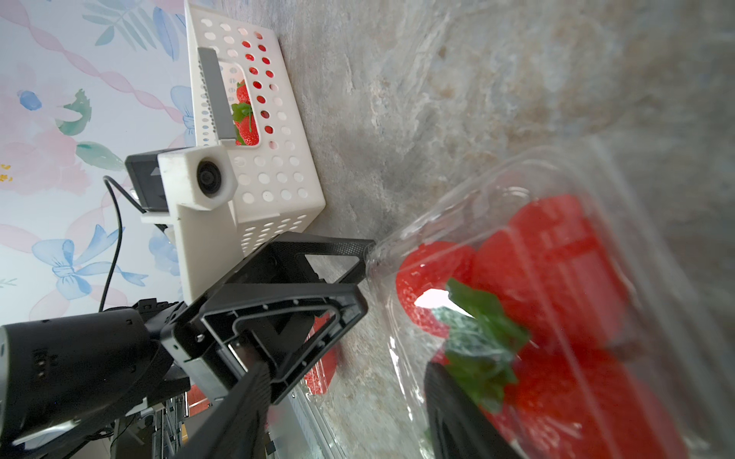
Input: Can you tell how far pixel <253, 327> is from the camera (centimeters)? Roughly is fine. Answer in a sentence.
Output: The depth is 14 centimeters.
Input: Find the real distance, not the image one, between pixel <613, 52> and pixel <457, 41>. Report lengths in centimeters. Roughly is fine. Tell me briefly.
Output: Best guess: 6 centimeters.
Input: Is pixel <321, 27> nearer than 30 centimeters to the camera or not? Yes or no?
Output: Yes.
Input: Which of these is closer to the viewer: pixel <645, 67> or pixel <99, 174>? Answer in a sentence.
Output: It's pixel <645, 67>.
